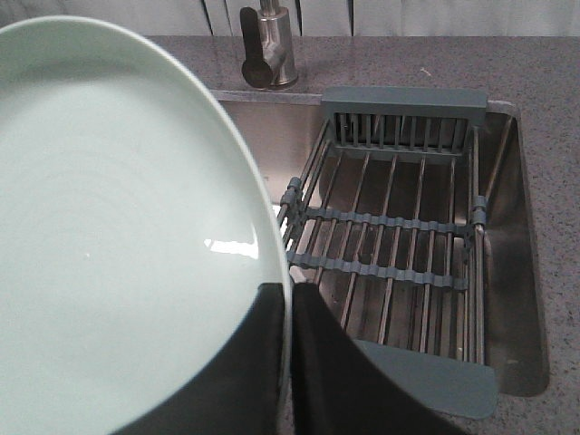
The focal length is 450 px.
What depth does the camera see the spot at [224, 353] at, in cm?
7.9 centimetres
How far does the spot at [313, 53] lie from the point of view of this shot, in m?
0.684 metres
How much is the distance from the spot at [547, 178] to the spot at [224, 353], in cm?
41.5 centimetres
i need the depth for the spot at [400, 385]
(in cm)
28.2 centimetres
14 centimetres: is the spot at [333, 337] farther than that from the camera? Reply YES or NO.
NO
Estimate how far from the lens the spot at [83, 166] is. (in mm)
155 millimetres
